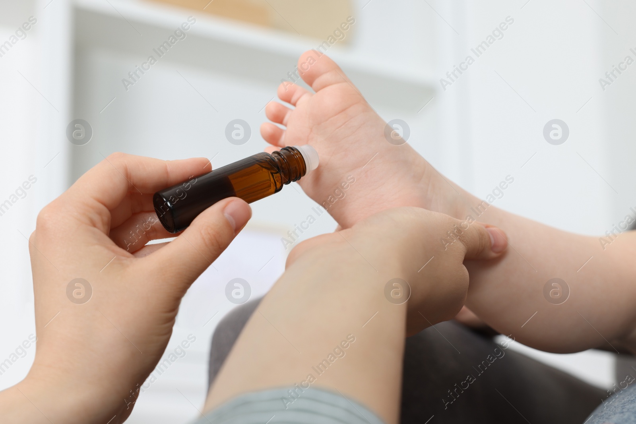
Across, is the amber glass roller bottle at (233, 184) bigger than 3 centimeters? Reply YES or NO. NO
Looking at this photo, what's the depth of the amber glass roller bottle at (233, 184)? 0.268 meters.
